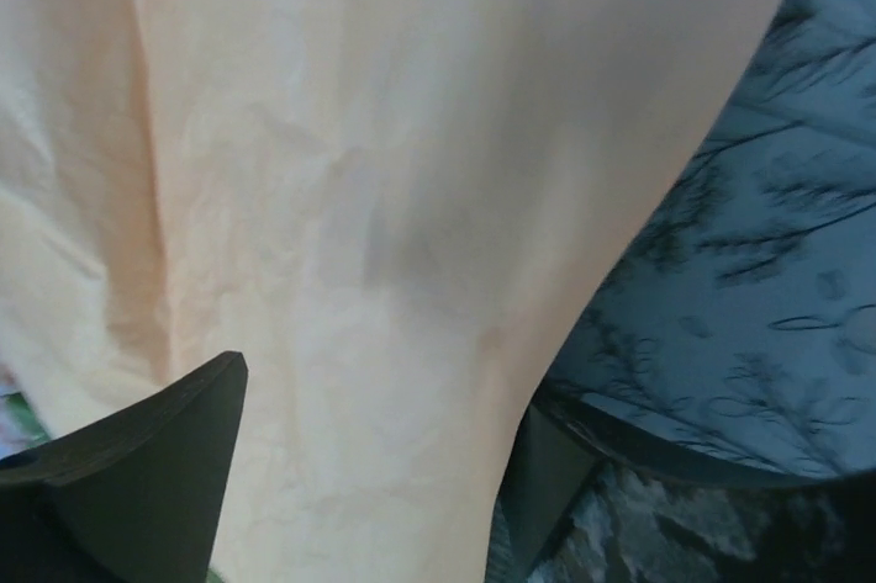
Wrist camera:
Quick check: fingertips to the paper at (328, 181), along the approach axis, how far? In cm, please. 5cm
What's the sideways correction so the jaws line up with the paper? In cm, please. left by 1cm
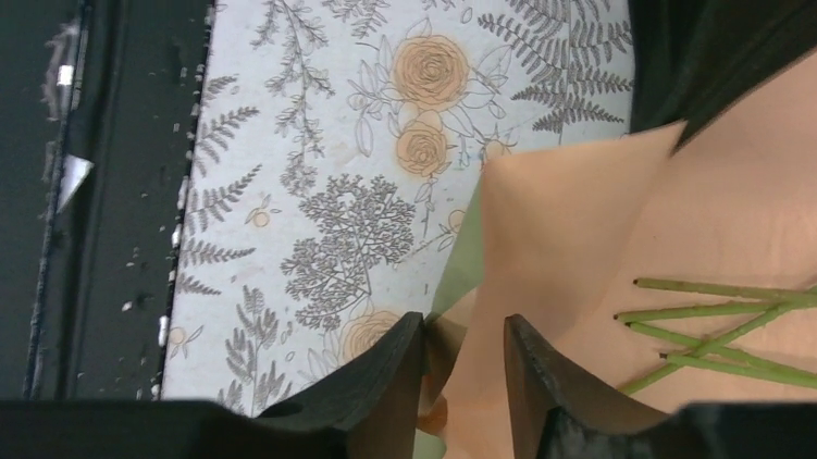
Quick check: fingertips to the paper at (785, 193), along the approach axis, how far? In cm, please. 11cm
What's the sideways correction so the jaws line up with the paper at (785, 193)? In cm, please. right by 17cm
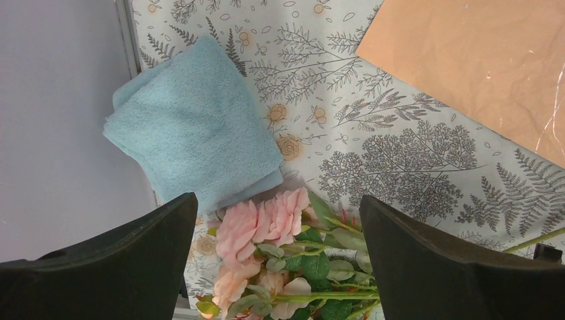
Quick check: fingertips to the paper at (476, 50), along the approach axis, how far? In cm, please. 15cm
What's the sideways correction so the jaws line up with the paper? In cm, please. right by 17cm
